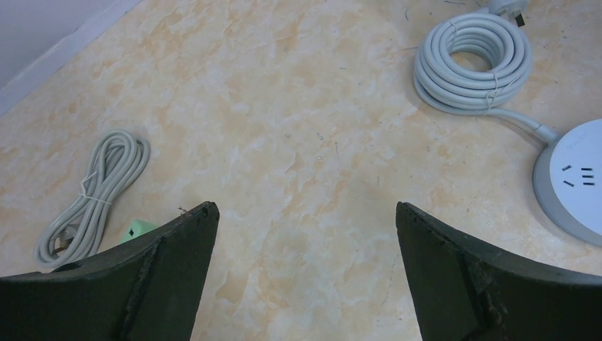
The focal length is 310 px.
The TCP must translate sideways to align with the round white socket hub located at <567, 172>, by 0.22 m to the right.
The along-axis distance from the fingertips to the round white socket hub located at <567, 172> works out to 0.08 m.
